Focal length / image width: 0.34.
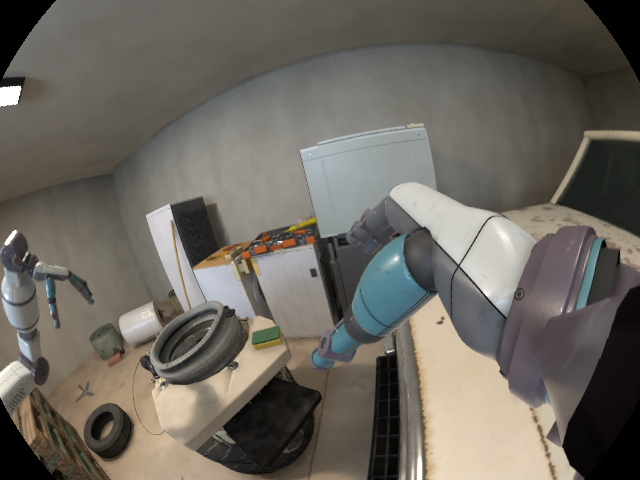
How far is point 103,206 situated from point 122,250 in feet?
2.872

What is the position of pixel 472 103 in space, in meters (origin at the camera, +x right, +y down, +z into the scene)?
(1.624, -1.453, 1.552)

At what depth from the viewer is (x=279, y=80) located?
1.798m

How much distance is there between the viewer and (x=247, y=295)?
1720 millimetres

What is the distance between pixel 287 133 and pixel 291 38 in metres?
0.977

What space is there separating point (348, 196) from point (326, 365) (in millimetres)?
1279

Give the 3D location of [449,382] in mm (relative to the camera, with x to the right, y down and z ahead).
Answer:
(276, 304, 328)

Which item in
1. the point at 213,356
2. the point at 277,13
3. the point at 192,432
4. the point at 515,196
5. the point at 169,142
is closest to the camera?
the point at 192,432

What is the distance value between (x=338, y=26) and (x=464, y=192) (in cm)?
202.4

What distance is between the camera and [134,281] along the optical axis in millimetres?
2856

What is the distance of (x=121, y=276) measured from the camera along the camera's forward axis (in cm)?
259.1

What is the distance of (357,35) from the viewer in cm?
133.2

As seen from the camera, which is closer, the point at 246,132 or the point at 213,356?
the point at 213,356

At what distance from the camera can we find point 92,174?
200.4 centimetres

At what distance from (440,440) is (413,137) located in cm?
143.9

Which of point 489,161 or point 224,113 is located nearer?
point 489,161

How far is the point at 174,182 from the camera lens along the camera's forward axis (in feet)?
7.680

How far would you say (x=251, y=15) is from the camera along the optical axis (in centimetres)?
84.4

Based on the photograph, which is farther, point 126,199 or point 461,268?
point 126,199

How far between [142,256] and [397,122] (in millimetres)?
4289

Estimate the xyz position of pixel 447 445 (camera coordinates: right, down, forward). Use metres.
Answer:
(0.223, 0.360, 0.203)

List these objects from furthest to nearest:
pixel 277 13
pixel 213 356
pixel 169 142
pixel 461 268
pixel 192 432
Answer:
pixel 169 142 > pixel 277 13 > pixel 213 356 > pixel 192 432 > pixel 461 268

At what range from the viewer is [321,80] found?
1753mm
